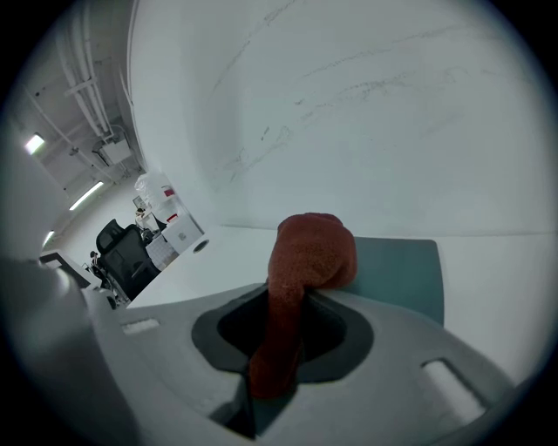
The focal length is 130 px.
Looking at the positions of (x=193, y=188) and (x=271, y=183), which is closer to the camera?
(x=271, y=183)

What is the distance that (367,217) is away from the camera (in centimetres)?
15.6

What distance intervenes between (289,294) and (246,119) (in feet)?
0.802

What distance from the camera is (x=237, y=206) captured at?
36.3 centimetres

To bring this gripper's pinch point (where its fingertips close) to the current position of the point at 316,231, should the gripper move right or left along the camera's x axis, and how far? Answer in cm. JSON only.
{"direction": "right", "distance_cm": 3.8}

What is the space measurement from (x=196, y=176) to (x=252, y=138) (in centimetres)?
36.8

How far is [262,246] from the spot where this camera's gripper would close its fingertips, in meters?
0.160

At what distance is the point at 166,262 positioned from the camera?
2.166 metres

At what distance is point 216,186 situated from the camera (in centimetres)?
38.2

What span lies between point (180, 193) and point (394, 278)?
1.181 metres

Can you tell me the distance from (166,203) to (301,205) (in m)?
1.250

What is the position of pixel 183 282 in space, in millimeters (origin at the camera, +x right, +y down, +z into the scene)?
(-242, 156, 271)

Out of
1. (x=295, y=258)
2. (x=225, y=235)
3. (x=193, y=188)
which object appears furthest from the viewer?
(x=193, y=188)

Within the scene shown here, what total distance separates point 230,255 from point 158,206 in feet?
3.708

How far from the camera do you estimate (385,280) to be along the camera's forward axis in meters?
0.093

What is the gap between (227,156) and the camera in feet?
0.870

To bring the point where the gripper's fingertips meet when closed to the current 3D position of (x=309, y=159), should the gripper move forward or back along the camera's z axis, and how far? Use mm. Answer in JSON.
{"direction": "forward", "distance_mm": 58}

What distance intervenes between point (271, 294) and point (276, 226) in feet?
0.692

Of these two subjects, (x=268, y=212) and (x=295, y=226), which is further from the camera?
(x=268, y=212)

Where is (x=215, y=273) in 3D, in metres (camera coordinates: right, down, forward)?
(-0.135, 0.110, 0.252)

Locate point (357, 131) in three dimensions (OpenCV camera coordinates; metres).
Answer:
(0.081, -0.094, 0.110)

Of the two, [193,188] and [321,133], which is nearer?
[321,133]

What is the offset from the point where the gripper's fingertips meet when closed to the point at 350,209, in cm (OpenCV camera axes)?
(10.4, -6.9, 5.9)

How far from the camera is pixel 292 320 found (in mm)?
83

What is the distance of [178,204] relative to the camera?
100.4 cm

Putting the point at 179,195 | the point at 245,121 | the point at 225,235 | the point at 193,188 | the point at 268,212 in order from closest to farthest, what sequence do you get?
the point at 245,121 < the point at 268,212 < the point at 225,235 < the point at 193,188 < the point at 179,195

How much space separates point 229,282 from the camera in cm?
21.0
